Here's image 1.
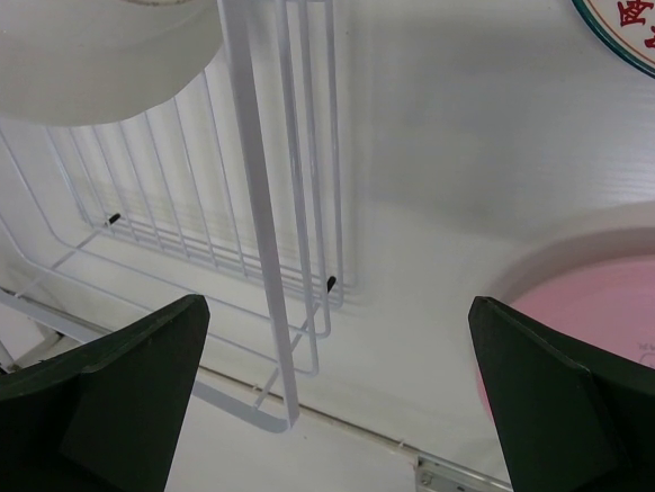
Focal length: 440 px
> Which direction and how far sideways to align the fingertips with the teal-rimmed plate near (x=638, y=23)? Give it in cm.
Right by 11 centimeters
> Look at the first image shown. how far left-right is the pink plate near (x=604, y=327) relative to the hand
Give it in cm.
Right by 15 centimeters
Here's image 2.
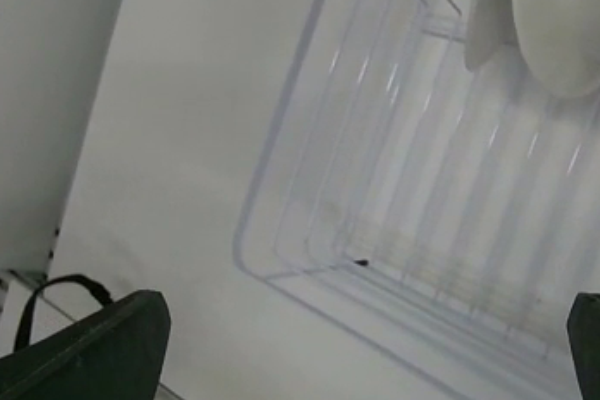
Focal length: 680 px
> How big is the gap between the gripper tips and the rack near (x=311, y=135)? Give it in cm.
45 centimeters
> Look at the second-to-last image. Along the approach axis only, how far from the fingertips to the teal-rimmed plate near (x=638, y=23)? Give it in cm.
9 centimeters
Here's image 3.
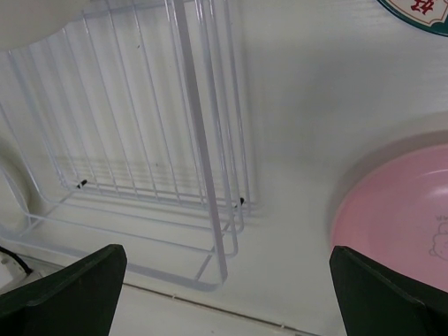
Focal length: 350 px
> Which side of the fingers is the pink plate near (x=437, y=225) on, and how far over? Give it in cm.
Right by 17 centimeters
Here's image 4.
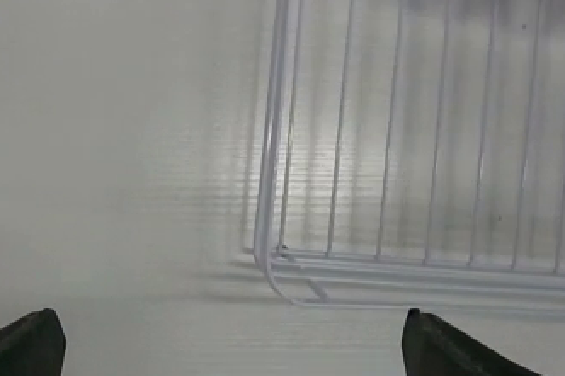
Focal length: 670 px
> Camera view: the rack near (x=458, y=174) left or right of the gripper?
Right
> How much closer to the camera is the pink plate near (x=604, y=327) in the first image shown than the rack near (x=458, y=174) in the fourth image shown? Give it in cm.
18 centimeters
